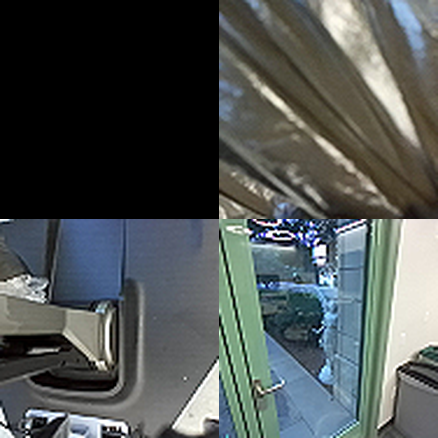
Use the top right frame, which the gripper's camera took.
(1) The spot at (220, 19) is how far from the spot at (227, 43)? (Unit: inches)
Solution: Around 0.4 inches
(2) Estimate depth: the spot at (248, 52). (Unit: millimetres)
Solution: Around 88 millimetres
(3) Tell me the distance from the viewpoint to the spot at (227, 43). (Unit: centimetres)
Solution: Around 8.5 centimetres
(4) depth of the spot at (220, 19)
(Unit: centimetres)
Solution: Around 8.6 centimetres
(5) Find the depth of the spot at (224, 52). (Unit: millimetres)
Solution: Around 84 millimetres
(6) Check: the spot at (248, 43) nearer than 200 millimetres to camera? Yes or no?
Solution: Yes
